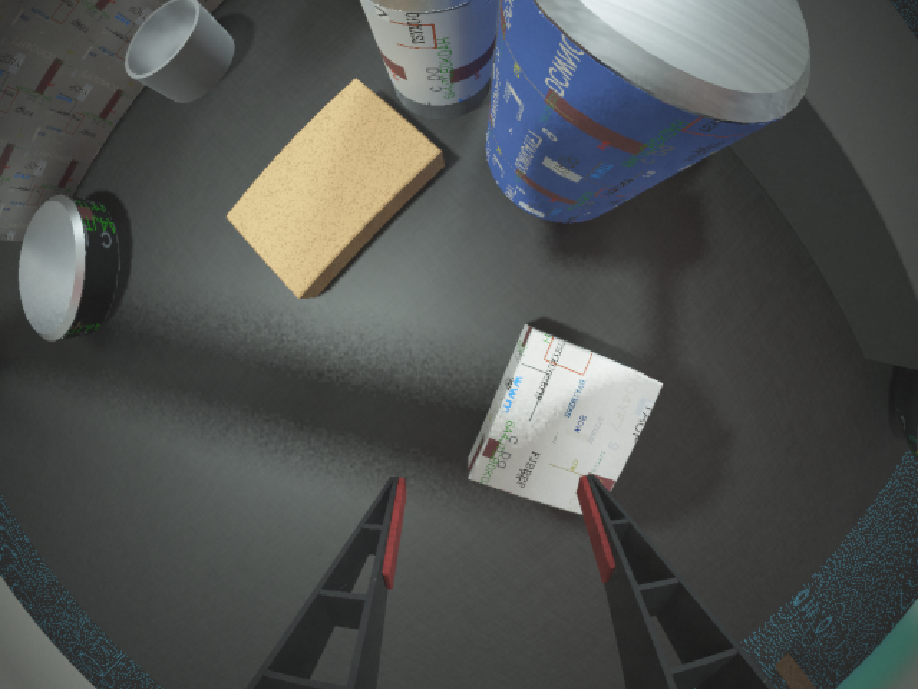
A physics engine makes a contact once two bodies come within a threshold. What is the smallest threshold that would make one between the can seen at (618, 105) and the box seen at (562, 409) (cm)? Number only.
4.5
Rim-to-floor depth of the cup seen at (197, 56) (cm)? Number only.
3.6
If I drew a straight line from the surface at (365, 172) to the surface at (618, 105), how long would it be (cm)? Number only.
11.2
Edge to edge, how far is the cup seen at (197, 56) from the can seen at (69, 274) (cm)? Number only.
7.4
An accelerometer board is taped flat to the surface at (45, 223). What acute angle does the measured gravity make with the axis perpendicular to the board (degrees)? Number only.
0
